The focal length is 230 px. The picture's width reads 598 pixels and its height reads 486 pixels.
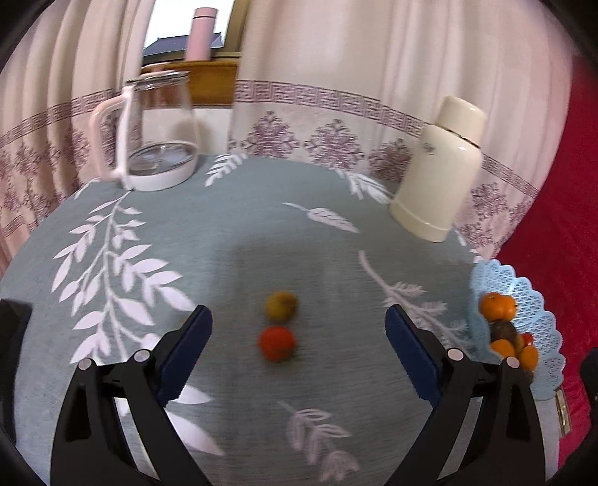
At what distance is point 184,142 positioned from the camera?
0.332 meters

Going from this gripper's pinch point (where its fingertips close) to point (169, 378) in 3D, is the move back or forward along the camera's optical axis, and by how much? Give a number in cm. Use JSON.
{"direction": "back", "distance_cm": 6.9}

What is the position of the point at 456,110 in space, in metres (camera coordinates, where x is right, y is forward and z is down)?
(0.246, 0.243, -0.208)

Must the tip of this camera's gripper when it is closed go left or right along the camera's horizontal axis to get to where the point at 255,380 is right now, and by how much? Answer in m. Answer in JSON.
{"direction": "left", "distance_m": 0.030}

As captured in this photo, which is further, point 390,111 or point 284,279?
point 390,111

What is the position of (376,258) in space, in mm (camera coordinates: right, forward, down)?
(100, 277, 16)

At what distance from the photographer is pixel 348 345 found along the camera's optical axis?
181 millimetres

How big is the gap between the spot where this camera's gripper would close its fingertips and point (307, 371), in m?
0.068

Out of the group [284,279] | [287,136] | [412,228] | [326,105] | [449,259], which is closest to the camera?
[284,279]

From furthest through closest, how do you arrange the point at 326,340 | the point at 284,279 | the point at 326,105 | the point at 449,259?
the point at 326,105
the point at 449,259
the point at 284,279
the point at 326,340

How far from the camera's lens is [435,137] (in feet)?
0.922

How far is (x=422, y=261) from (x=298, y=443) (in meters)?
0.279

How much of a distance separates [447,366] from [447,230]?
367mm

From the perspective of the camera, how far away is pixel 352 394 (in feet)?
0.481

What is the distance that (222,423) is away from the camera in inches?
4.50

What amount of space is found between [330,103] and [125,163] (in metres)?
0.431

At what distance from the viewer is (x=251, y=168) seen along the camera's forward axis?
1.352 feet

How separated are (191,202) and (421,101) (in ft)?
1.861

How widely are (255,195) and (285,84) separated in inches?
11.36

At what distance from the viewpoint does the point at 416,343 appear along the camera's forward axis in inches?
3.02

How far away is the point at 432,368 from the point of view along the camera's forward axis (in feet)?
0.203

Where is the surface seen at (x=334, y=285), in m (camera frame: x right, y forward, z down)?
(0.039, 0.232, 0.041)

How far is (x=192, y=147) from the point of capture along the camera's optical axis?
35.2 centimetres

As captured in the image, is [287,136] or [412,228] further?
[287,136]

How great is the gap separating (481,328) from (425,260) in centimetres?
15.3

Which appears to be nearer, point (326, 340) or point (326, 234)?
point (326, 340)

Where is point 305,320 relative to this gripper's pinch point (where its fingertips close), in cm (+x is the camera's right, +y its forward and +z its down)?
(0.8, 6.5, 3.1)
